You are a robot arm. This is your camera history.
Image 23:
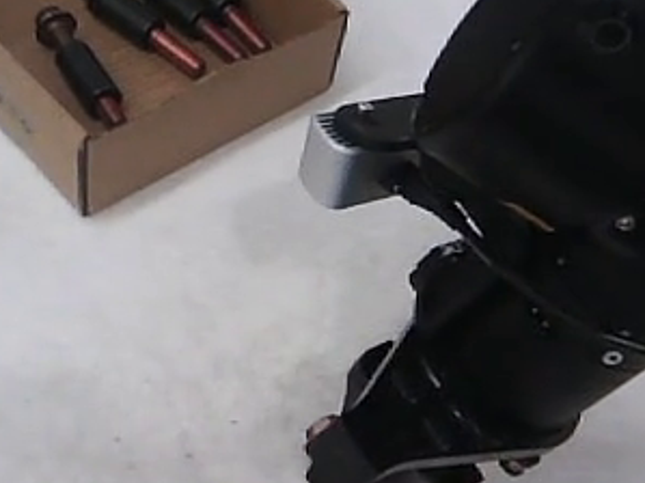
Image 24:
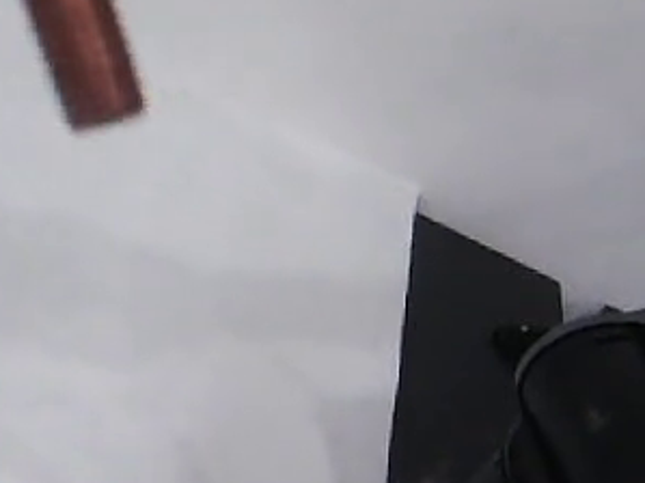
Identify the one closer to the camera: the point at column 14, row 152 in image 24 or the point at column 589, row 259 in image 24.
The point at column 14, row 152 in image 24.
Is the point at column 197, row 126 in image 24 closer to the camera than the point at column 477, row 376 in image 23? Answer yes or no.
No.
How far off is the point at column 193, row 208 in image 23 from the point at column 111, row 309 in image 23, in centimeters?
6.4 centimetres.
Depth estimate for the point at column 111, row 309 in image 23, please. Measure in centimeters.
43.2 centimetres.
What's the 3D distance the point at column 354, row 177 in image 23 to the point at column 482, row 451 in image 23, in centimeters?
9.2 centimetres.
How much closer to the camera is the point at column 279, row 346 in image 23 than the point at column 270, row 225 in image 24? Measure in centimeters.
19.9 centimetres.
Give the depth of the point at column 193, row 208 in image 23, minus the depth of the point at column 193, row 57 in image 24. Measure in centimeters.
-19.3 centimetres.
